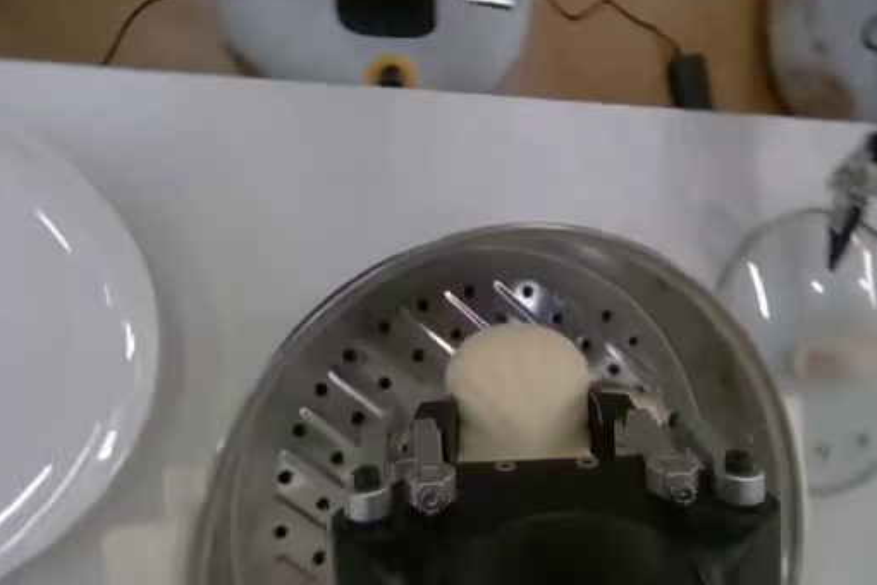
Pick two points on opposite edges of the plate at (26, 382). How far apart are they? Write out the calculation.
Actual size ≈ 25.9 cm
Edges: (50, 148), (50, 544)
Apparent size = 544 − 148 = 396 px
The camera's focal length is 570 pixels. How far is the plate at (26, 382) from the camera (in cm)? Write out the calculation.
Depth = focal length × actual size / apparent size = 570 × 25.9 / 396 = 37.3 cm
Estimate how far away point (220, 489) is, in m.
0.24
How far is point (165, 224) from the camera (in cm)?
41.0
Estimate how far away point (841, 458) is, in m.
0.57
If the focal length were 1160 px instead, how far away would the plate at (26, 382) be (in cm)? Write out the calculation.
Depth = focal length × actual size / apparent size = 1160 × 25.9 / 396 = 75.9 cm
